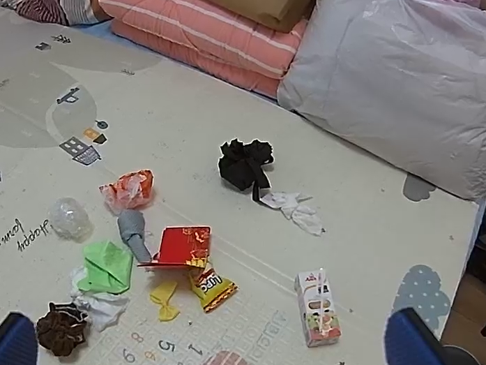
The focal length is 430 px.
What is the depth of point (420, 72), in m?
0.732
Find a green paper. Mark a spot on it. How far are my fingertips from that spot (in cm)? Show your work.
Where the fingertips would meet: at (208, 307), depth ≈ 13.1 cm
Green paper: at (107, 261), depth ≈ 71.4 cm
Ahead = object depth - fingertip depth = 71.4 - 13.1 = 58.3 cm
Right of the fingertips ≈ -17.3 cm
Down from the fingertips ≈ 7.8 cm
Total distance = √(ahead² + right² + down²) = √(58.3² + (-17.3)² + 7.8²) = 61.3 cm
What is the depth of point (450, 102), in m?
0.727
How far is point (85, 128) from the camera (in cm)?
95.1
